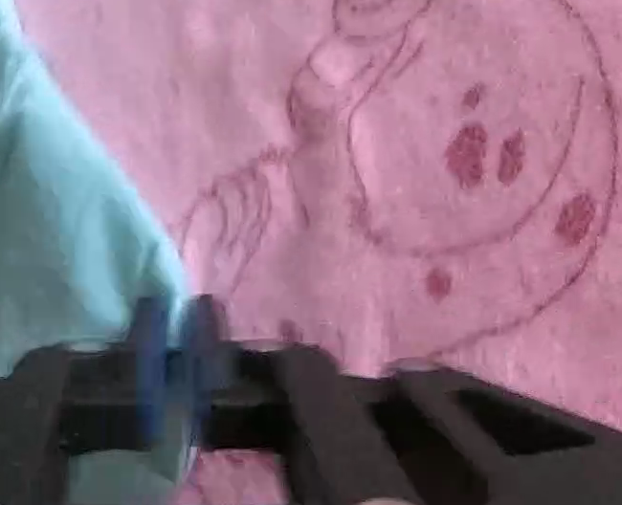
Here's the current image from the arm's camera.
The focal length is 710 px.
<question>How far apart are the point at (348,441) and the point at (24,33) in real space, point to point? Roughly is fine. Write numbers in words.</question>
<answer>Twenty centimetres.</answer>
<question>How far into the scene is the point at (348,441), counting from the camera? Roughly is fine. Write numbers in words.</question>
<answer>Eight centimetres.</answer>
<question>The point at (24,33) and the point at (282,238): which is further from the camera?</question>
<answer>The point at (24,33).</answer>
<question>I'd like to know which is nearer the camera: the point at (315,278) or the point at (616,257).</question>
<answer>The point at (616,257).</answer>
<question>The point at (291,290) is how far from the camera? Roughly is fine. Write numbers in words.</question>
<answer>Fifteen centimetres.</answer>
